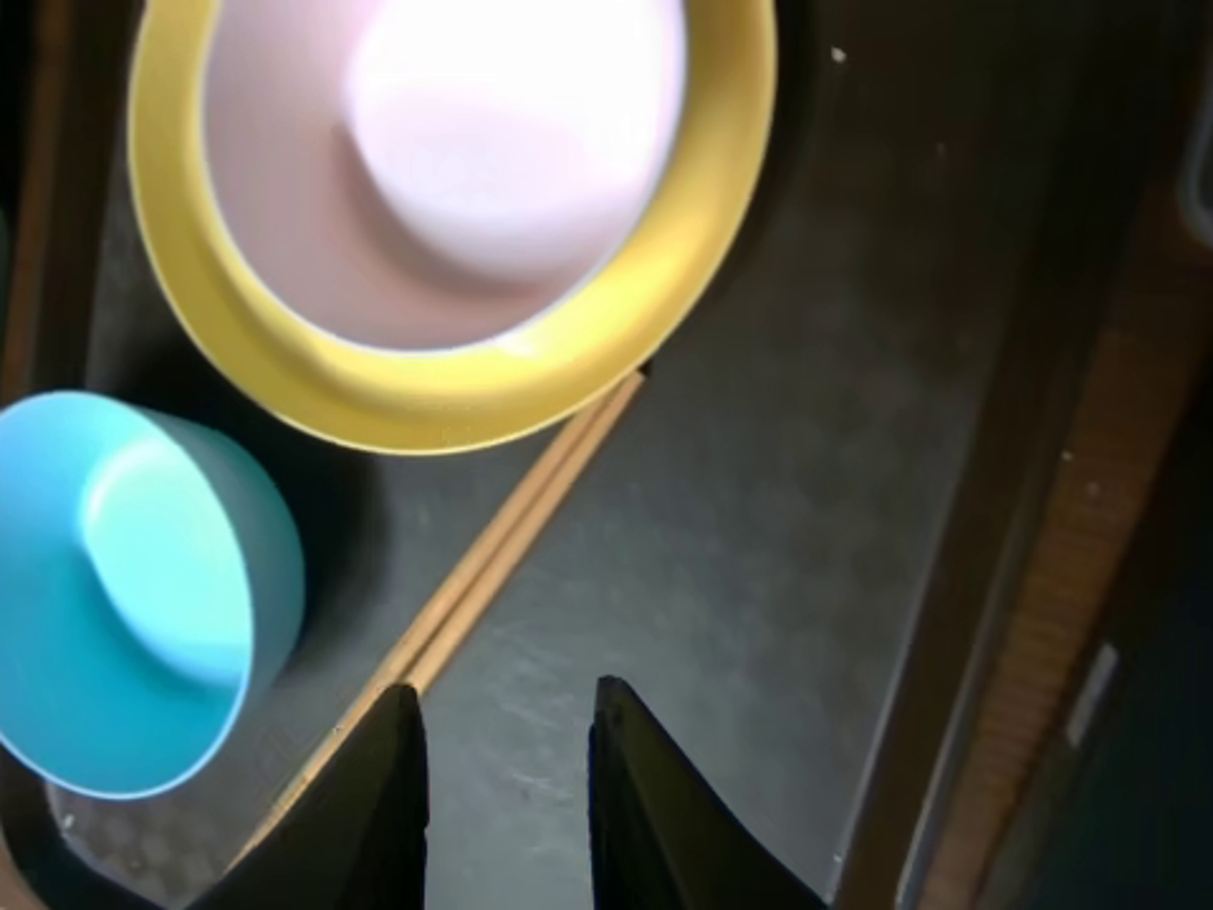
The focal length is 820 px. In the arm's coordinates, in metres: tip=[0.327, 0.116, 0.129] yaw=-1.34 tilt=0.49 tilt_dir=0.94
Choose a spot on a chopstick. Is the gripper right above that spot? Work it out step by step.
Chopstick: pixel (451, 615)
Where the gripper would land: (656, 550)
Gap right in the image ≈ -0.061 m
Gap up in the image ≈ -0.024 m
Image right, in the arm's axes = (cos(yaw), sin(yaw)) = (cos(-1.34), sin(-1.34)) = (0.229, -0.973)
Image up, in the arm's axes = (-sin(yaw), cos(yaw)) = (0.973, 0.229)
Move = gap right · image right + gap up · image up = -0.061 · (0.229, -0.973) + (-0.024) · (0.973, 0.229) = (-0.037, 0.054) m
New position = tip + move = (0.327, 0.116) + (-0.037, 0.054) = (0.290, 0.170) m
Length of the move = √((-0.037)² + 0.054²) = 0.065 m
Lined up (within 0.02 m)? 0.065 ≥ 0.02, so no
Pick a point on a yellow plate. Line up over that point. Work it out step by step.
Yellow plate: pixel (415, 403)
Where the gripper would land: (656, 550)
Gap right in the image ≈ -0.069 m
Gap up in the image ≈ 0.040 m
Image right, in the arm's axes = (cos(yaw), sin(yaw)) = (cos(-1.34), sin(-1.34)) = (0.229, -0.973)
Image up, in the arm's axes = (-sin(yaw), cos(yaw)) = (0.973, 0.229)
Move = gap right · image right + gap up · image up = -0.069 · (0.229, -0.973) + 0.040 · (0.973, 0.229) = (0.023, 0.076) m
New position = tip + move = (0.327, 0.116) + (0.023, 0.076) = (0.350, 0.192) m
Length of the move = √(0.023² + 0.076²) = 0.079 m
Lined up to begin with (within 0.02 m)? 0.079 ≥ 0.02, so no
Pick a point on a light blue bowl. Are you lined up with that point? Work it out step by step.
Light blue bowl: pixel (120, 547)
Where the gripper would land: (656, 550)
Gap right in the image ≈ -0.185 m
Gap up in the image ≈ -0.011 m
Image right, in the arm's axes = (cos(yaw), sin(yaw)) = (cos(-1.34), sin(-1.34)) = (0.229, -0.973)
Image up, in the arm's axes = (-sin(yaw), cos(yaw)) = (0.973, 0.229)
Move = gap right · image right + gap up · image up = -0.185 · (0.229, -0.973) + (-0.011) · (0.973, 0.229) = (-0.053, 0.177) m
New position = tip + move = (0.327, 0.116) + (-0.053, 0.177) = (0.274, 0.293) m
Length of the move = √((-0.053)² + 0.177²) = 0.185 m
Lined up (within 0.02 m)? 0.185 ≥ 0.02, so no
